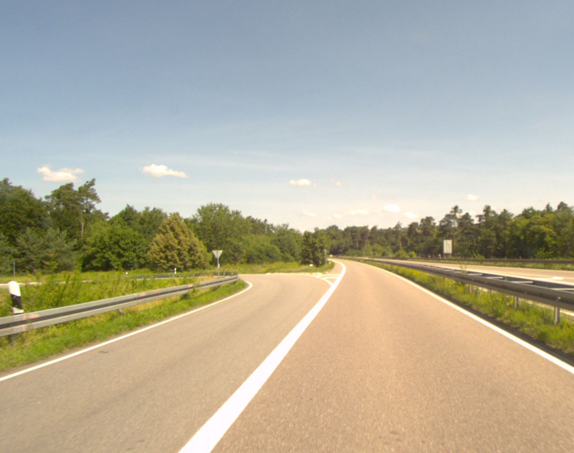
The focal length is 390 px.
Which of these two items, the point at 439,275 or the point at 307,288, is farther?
the point at 307,288

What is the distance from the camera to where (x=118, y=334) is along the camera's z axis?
967cm

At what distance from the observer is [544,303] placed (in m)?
6.19

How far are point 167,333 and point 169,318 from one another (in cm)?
216

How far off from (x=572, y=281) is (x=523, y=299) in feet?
39.9

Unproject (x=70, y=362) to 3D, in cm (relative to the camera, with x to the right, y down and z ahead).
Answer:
(-365, 241, 754)

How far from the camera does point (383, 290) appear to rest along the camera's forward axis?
1710cm

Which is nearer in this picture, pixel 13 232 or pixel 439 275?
pixel 439 275

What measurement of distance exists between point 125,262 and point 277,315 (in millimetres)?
77726

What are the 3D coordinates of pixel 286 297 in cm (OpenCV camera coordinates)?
(12, 300, 1650)

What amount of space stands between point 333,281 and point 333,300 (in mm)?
10132

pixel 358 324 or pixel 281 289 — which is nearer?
pixel 358 324

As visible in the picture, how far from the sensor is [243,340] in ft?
27.4

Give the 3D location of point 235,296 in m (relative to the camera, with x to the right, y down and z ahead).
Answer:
(-2.23, 3.33, 19.14)

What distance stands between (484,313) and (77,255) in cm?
9127

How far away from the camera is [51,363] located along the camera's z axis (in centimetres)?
754

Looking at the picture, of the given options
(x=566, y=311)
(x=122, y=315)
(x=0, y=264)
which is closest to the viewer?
(x=566, y=311)

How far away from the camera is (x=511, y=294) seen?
25.6ft

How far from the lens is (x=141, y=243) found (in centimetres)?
8457

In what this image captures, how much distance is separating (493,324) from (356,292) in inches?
369

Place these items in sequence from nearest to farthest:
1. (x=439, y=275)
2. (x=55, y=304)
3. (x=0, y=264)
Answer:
(x=55, y=304)
(x=439, y=275)
(x=0, y=264)

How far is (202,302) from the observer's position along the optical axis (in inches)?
603

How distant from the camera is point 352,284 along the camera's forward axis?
70.4 ft
